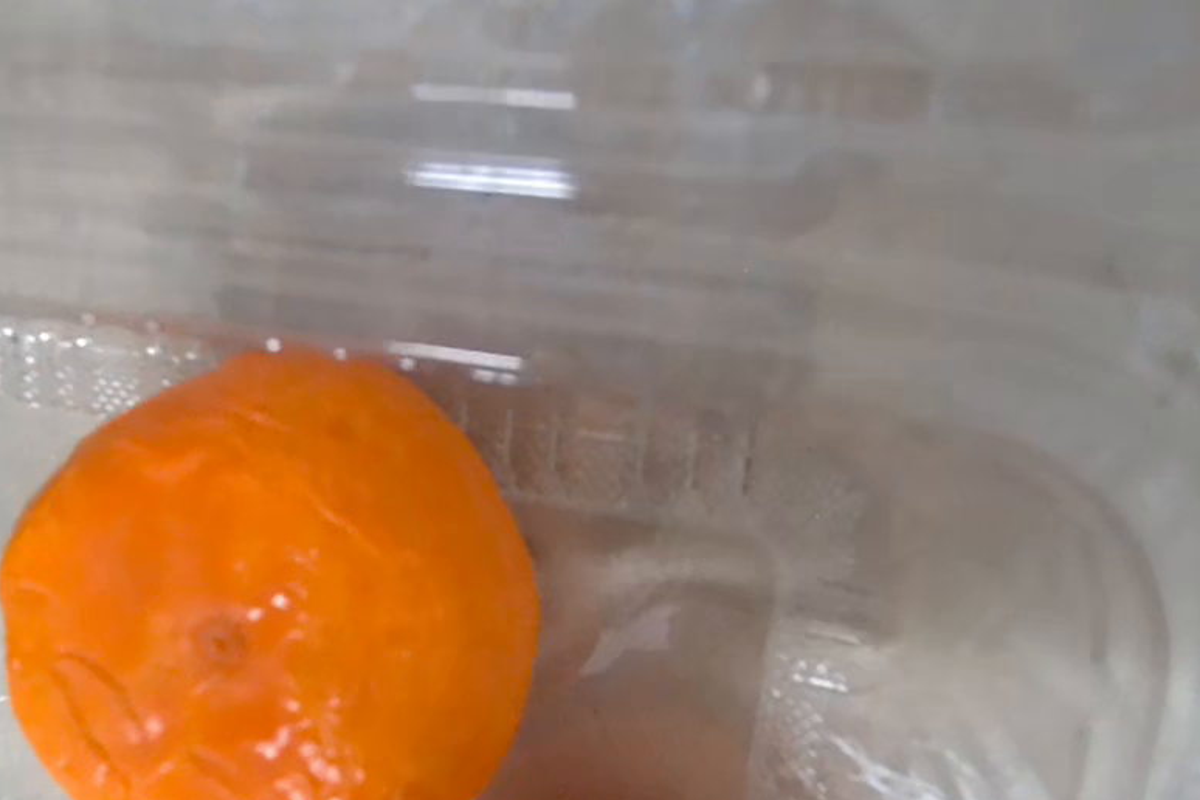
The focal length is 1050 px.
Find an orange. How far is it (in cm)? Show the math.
Position in the image: (264, 569)
Edge pixels: (53, 775), (490, 476)
Size in the image = √((490 - 53)² + (775 - 476)²) = 529 px
Real size ≈ 5.6 cm
Distance = focal length · real size / size in the image = 1050 · 5.6 / 529 = 11.1 cm
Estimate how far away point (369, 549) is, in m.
0.108
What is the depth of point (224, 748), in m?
0.105
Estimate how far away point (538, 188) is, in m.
0.129
